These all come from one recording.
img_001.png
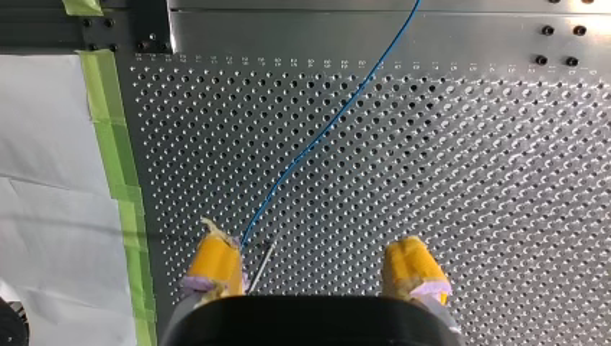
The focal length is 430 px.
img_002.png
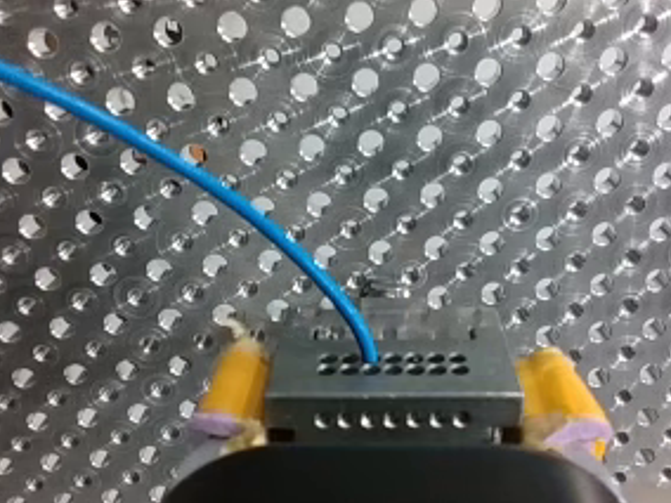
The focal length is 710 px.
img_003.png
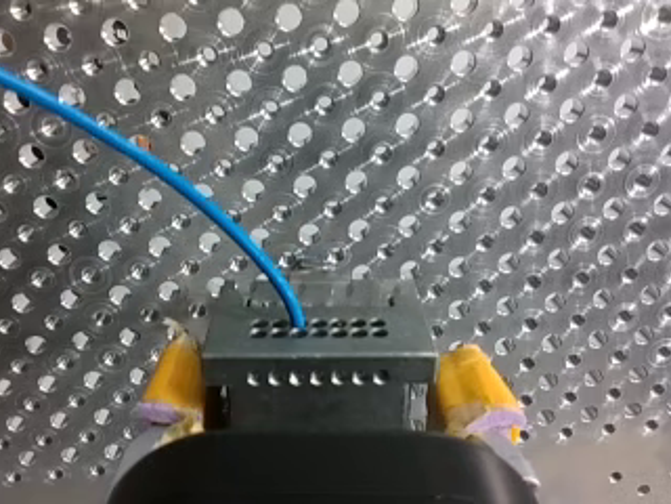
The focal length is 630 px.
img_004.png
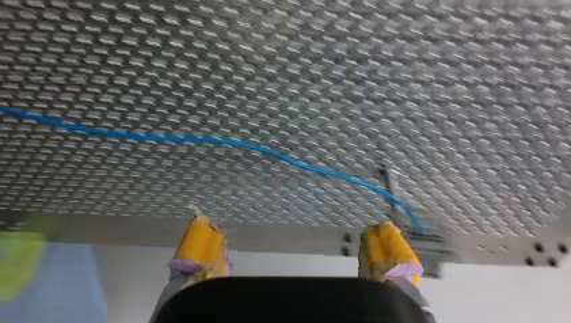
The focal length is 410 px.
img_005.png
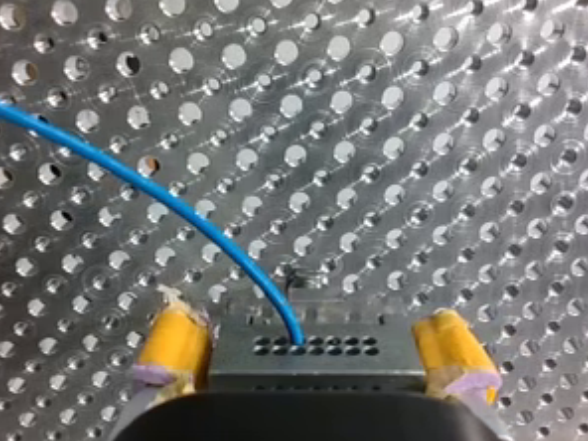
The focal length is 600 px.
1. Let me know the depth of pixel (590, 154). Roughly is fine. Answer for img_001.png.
49 centimetres
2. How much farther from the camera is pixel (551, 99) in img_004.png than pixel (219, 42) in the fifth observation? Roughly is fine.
15 centimetres
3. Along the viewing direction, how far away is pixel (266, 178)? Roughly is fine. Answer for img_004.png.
46 centimetres
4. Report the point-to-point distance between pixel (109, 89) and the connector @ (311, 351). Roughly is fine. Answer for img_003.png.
16 centimetres
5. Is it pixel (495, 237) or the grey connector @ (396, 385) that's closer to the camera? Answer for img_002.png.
The grey connector @ (396, 385)
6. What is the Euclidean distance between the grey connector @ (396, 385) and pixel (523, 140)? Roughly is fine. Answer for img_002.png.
15 centimetres
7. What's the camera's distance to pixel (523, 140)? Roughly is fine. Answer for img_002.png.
24 centimetres
